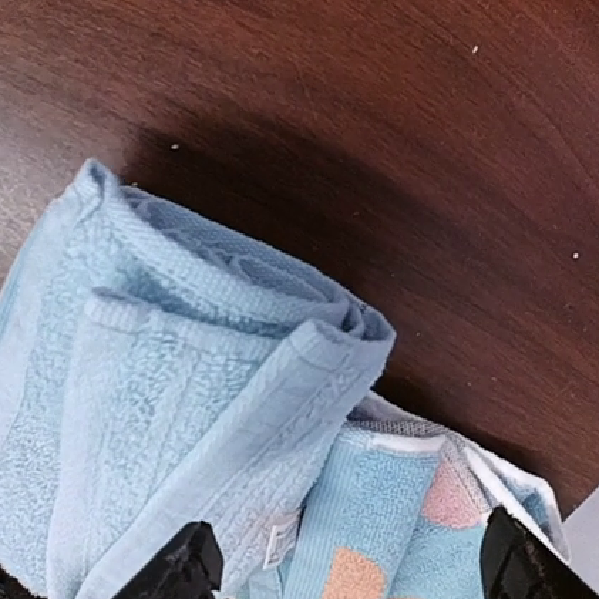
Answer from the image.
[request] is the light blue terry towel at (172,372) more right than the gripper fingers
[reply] No
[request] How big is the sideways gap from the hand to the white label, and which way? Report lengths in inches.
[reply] left: 0.9
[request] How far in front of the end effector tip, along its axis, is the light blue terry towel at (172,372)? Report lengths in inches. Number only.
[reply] 0.8
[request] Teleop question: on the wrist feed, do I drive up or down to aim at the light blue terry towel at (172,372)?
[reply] up
